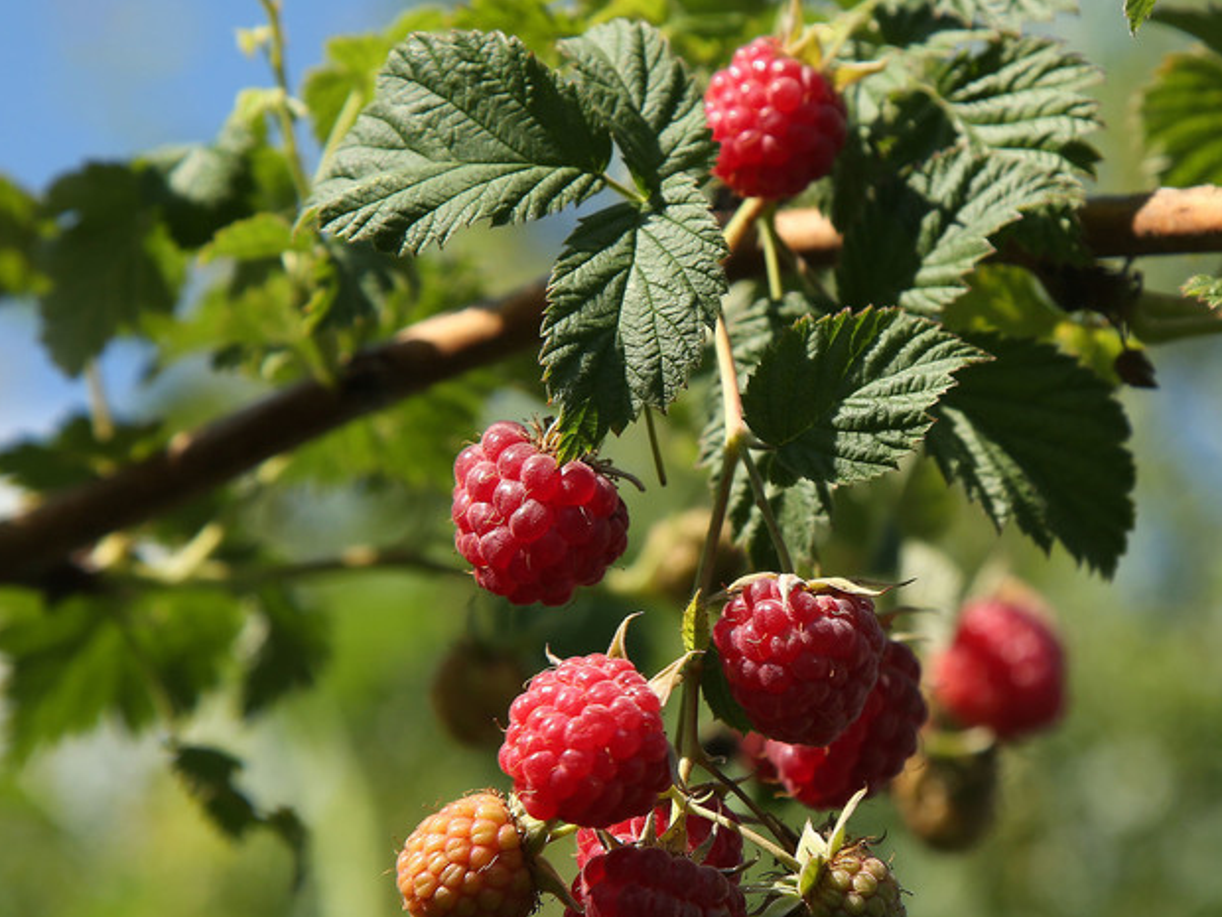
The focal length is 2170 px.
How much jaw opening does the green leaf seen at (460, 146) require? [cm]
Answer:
2.1 cm.
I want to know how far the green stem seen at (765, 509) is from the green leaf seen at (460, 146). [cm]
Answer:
5.5 cm.
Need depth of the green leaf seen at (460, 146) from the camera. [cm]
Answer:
24.4 cm.
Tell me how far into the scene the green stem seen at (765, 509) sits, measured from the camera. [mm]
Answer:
227 mm.
